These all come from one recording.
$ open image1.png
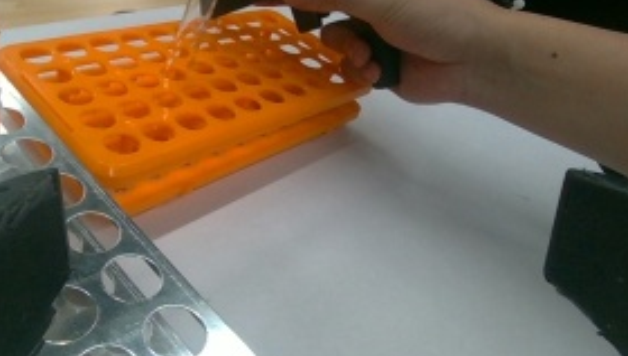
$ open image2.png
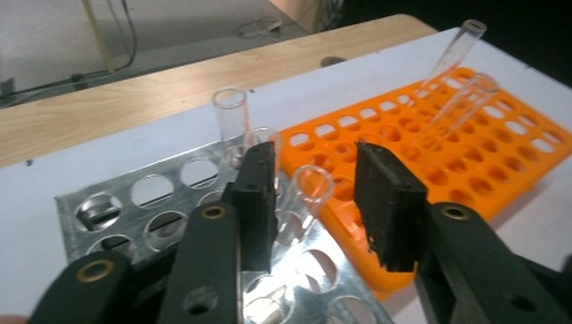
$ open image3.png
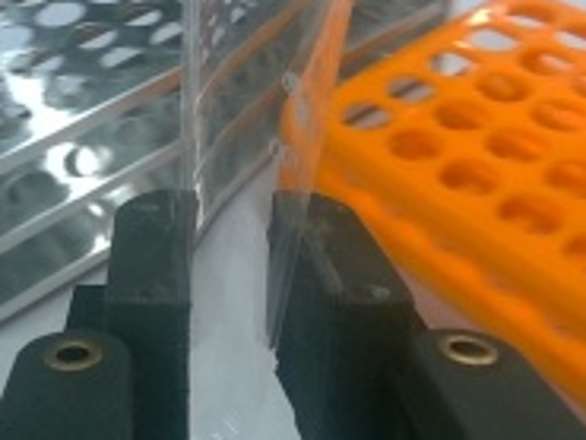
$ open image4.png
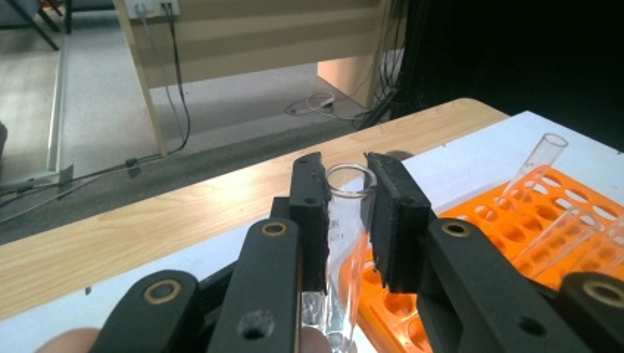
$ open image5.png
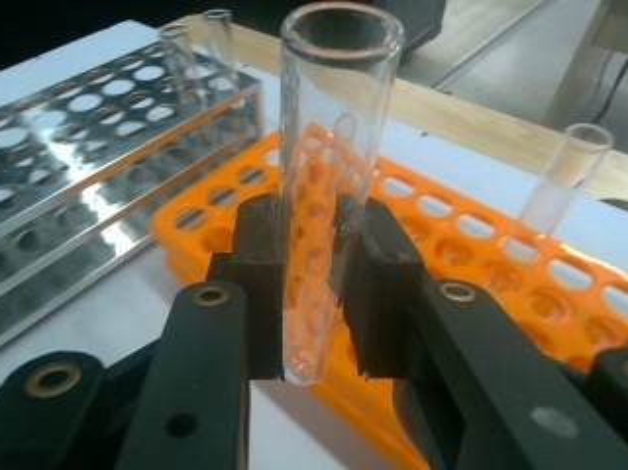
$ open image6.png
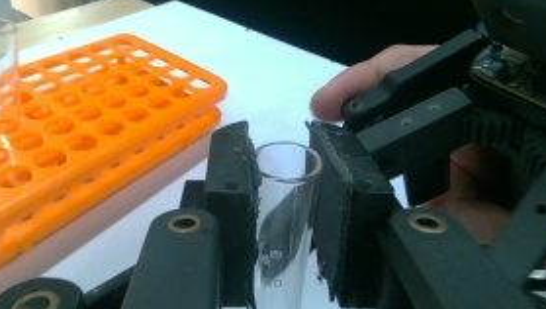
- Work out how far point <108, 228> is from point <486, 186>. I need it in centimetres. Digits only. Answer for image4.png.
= 39.4
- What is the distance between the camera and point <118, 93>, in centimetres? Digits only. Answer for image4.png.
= 200.5
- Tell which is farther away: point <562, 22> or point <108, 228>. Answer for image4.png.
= point <562, 22>
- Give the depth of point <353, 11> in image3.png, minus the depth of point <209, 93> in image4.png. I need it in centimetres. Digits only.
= -172.0
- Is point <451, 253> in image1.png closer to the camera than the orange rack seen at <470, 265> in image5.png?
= nope
